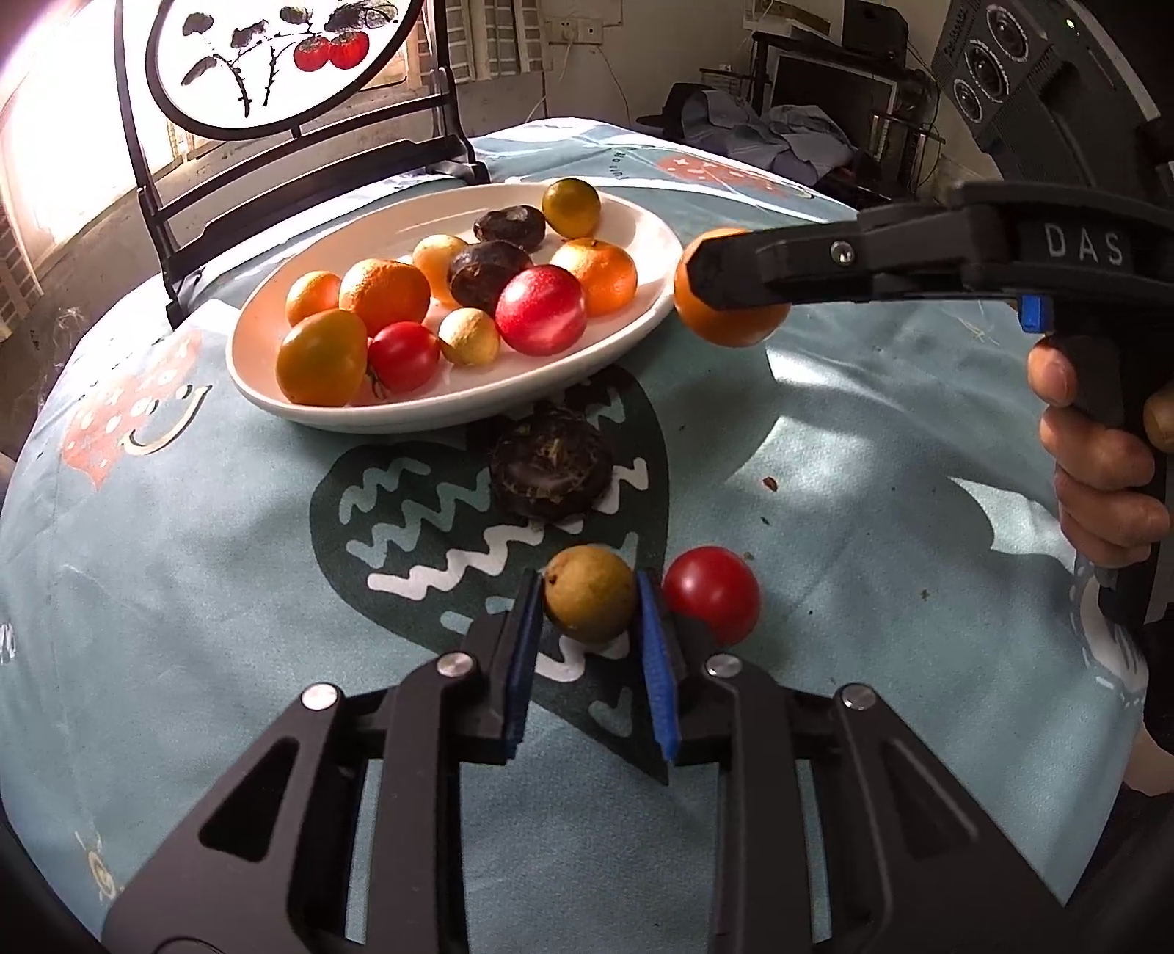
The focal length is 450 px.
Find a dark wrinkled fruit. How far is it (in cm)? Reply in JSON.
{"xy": [551, 464], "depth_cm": 14.4}
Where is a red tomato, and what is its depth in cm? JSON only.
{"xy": [709, 593], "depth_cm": 11.6}
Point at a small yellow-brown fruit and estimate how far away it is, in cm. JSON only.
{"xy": [588, 602], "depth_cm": 11.0}
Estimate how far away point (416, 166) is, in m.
0.40
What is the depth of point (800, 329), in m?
0.22
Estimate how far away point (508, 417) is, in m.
0.18
